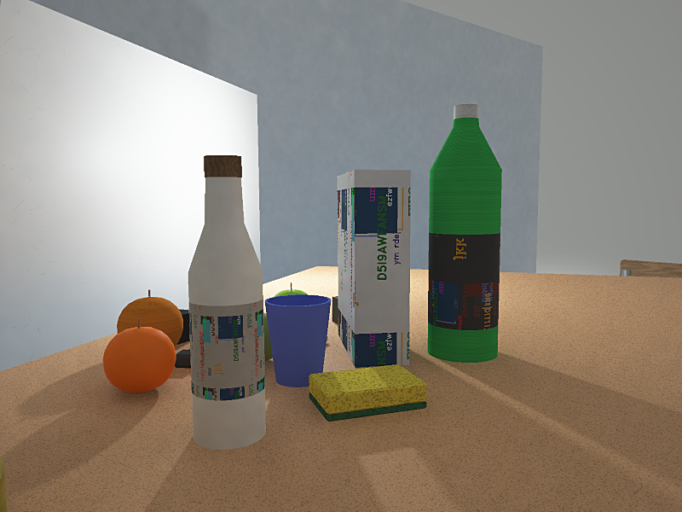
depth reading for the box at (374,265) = 24.7in
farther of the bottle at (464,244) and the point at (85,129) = The point at (85,129)
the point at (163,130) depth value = 48.6in
